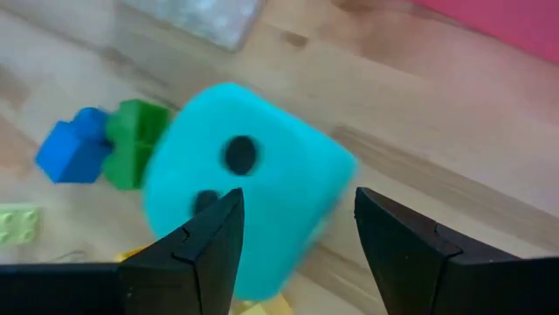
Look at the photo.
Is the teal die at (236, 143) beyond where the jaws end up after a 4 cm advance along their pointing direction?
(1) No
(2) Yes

1

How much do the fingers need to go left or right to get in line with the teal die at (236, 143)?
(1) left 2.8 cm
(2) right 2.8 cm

1

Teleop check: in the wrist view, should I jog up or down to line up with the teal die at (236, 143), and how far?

Up 1.9 cm.

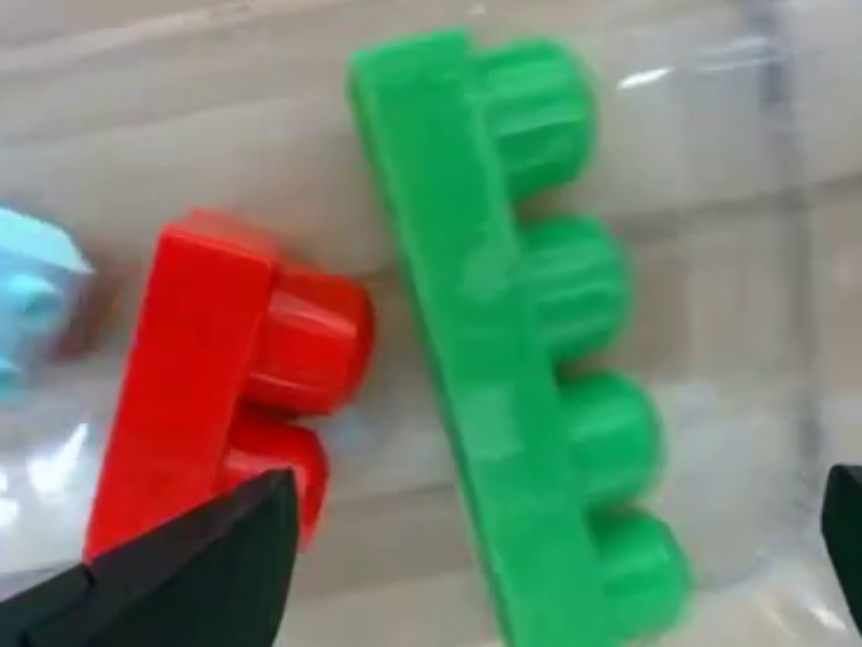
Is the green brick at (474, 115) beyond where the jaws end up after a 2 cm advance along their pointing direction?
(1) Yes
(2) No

1

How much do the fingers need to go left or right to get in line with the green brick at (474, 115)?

Left 1.4 cm.

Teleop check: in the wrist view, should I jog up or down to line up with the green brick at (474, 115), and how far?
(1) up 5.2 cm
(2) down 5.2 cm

1

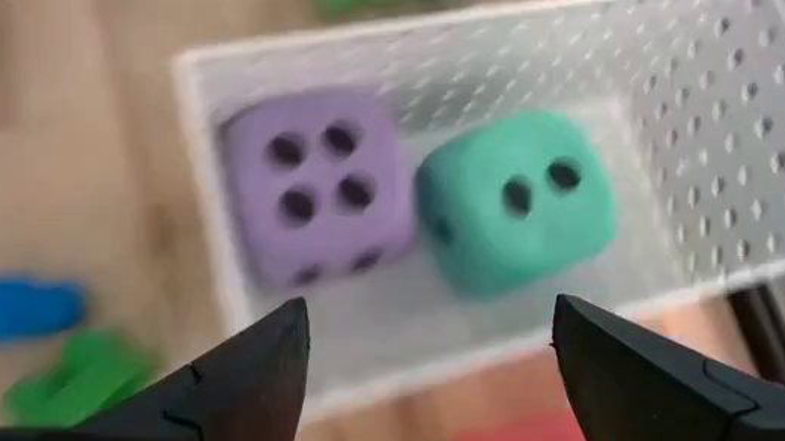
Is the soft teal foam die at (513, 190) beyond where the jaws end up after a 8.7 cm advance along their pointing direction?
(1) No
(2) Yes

2

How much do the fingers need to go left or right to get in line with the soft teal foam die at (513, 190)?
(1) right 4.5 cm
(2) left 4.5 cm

1

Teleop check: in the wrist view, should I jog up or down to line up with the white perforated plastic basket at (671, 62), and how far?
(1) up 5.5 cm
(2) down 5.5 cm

1

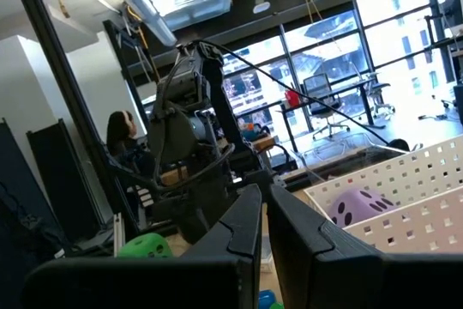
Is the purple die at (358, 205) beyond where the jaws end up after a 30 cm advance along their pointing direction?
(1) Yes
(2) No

2

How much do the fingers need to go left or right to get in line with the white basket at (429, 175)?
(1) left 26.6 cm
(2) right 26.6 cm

2

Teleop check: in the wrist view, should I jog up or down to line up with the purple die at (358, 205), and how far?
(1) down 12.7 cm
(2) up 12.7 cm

1

